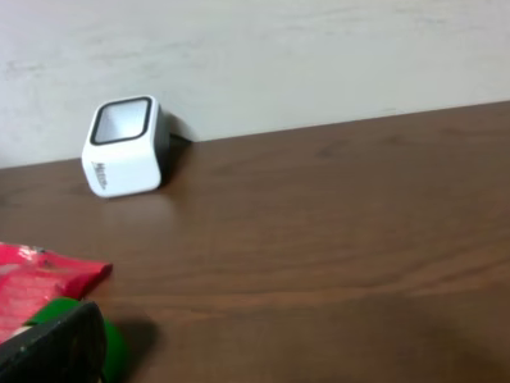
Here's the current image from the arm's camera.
In a straight line, how far is the package at (24,276) from the fingertips? Measure in m. around 0.342m
